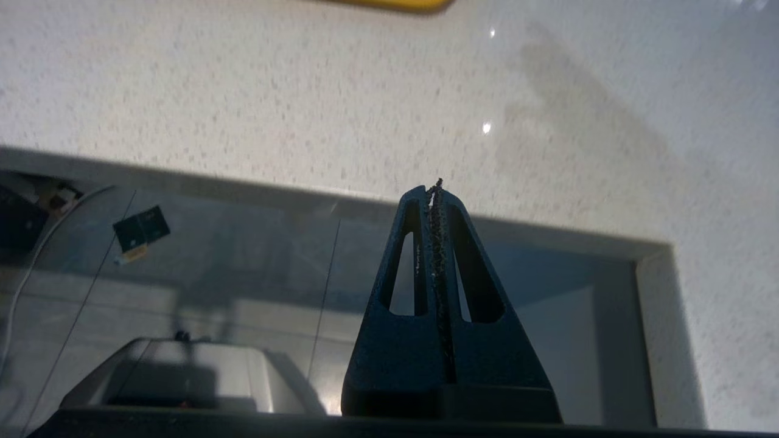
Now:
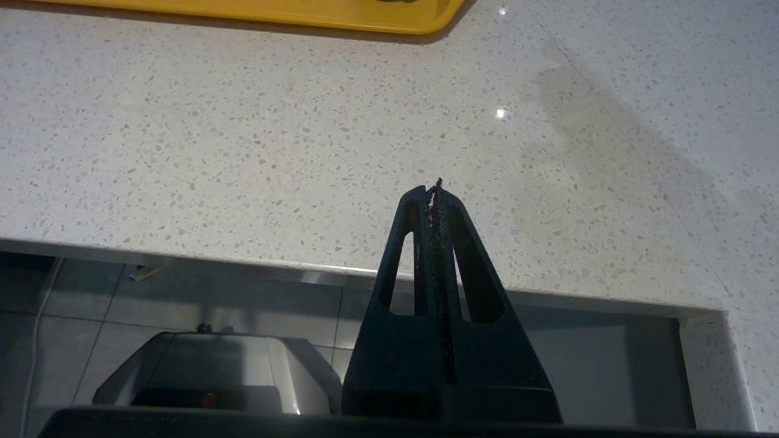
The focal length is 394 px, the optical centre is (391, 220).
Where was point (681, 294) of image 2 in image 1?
[637, 229]
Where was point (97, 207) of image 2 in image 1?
[127, 130]
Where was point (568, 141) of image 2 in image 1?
[546, 102]
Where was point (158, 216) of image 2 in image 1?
[183, 140]
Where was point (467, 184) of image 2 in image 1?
[457, 131]
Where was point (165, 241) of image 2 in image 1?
[189, 161]
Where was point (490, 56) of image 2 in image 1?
[481, 30]
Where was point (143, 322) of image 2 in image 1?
[126, 305]
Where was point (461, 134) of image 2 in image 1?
[453, 91]
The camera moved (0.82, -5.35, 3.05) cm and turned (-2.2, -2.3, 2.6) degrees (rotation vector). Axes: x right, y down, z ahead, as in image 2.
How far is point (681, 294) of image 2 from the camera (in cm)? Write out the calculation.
Same point in image 1: (637, 229)
Lens distortion: small
Without the rotation = (637, 229) rotated by (2.2, 2.3, -2.6) degrees = (659, 202)
Disparity in y = 202 - 294 = -92 px
Pixels from centre = 202 - 220 = -18 px
Depth = (focal length × move down - pixels from centre × move ahead) / disparity = (394 × (-5.35) - (-18) × 3.05) / (-92) = (-2107.9 - (-54.9)) / (-92) = -2053 / (-92) = 22.3 cm
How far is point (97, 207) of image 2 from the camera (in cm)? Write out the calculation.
Same point in image 1: (127, 130)
Lens distortion: small
Without the rotation = (127, 130) rotated by (2.2, 2.3, -2.6) degrees = (143, 128)
Disparity in y = 128 - 207 = -79 px
Pixels from centre = 128 - 220 = -92 px
Depth = (focal length × move down - pixels from centre × move ahead) / disparity = (394 × (-5.35) - (-92) × 3.05) / (-79) = (-2107.9 - (-280.6)) / (-79) = -1827.3 / (-79) = 23.1 cm
